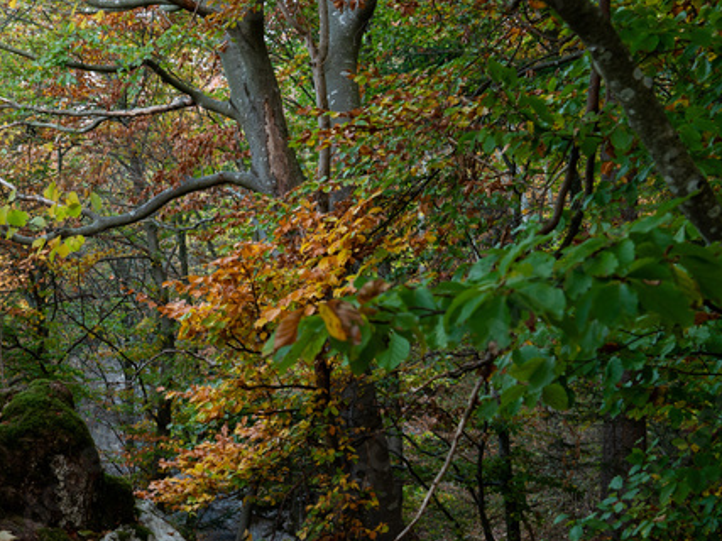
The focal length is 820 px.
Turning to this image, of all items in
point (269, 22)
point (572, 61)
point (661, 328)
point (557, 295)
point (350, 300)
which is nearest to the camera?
point (557, 295)

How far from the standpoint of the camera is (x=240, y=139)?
12944 millimetres

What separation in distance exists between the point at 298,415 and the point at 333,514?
1231mm

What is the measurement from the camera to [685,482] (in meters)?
3.67

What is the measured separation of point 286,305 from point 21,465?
2247mm

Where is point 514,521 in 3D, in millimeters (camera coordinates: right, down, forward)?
(1660, 2867, 10230)

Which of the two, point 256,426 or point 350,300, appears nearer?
point 350,300

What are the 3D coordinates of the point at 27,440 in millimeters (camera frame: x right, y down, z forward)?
(-2125, 1098, 5008)

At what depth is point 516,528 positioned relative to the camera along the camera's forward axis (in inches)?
405

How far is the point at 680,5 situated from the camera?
4397mm

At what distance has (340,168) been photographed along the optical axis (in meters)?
6.80

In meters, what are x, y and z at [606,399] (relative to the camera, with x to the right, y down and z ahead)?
(0.94, 0.51, 3.62)

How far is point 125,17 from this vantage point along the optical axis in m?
10.0

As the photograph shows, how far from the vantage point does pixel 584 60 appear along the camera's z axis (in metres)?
3.93

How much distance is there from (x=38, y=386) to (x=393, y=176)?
9.19ft

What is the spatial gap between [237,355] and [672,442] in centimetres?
346

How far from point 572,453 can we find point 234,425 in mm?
4413

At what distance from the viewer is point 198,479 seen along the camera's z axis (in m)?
7.37

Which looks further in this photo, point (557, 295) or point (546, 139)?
point (546, 139)

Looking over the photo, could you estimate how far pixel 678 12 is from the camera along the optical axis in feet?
15.5

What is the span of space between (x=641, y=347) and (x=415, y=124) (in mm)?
2299

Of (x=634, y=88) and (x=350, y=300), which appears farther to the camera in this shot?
(x=634, y=88)

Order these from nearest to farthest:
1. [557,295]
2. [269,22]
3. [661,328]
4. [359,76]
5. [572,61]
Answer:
[557,295] → [661,328] → [572,61] → [359,76] → [269,22]
